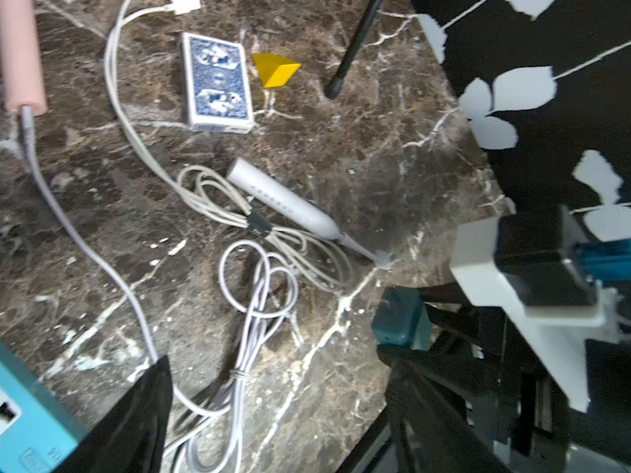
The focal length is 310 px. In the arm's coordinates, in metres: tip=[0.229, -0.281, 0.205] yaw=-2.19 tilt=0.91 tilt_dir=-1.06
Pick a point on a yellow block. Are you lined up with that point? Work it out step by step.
Yellow block: pixel (277, 69)
Going straight down, the gripper lands at: (163, 334)
Gap right in the picture ~ 0.085 m
Gap up in the picture ~ 0.250 m
Picture right, in the arm's axes = (cos(yaw), sin(yaw)) = (cos(-2.19), sin(-2.19)) = (-0.580, -0.814)
Picture up, in the arm's axes = (-sin(yaw), cos(yaw)) = (0.814, -0.580)
Move = gap right * picture right + gap up * picture up = 0.085 * (-0.580, -0.814) + 0.250 * (0.814, -0.580) = (0.154, -0.214) m
Goal = tip + move = (0.229, -0.281) + (0.154, -0.214) = (0.383, -0.495) m
Distance to move = sqrt(0.154**2 + (-0.214)**2) = 0.264 m
Lined up (within 0.02 m)? 0.264 >= 0.02, so no
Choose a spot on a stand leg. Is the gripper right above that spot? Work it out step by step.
Stand leg: pixel (332, 90)
Going straight down, the gripper lands at: (163, 334)
Gap right in the picture ~ 0.175 m
Gap up in the picture ~ 0.268 m
Picture right, in the arm's axes = (cos(yaw), sin(yaw)) = (cos(-2.19), sin(-2.19)) = (-0.580, -0.814)
Picture up, in the arm's axes = (-sin(yaw), cos(yaw)) = (0.814, -0.580)
Move = gap right * picture right + gap up * picture up = 0.175 * (-0.580, -0.814) + 0.268 * (0.814, -0.580) = (0.117, -0.298) m
Goal = tip + move = (0.229, -0.281) + (0.117, -0.298) = (0.346, -0.579) m
Distance to move = sqrt(0.117**2 + (-0.298)**2) = 0.320 m
Lined up (within 0.02 m)? 0.320 >= 0.02, so no
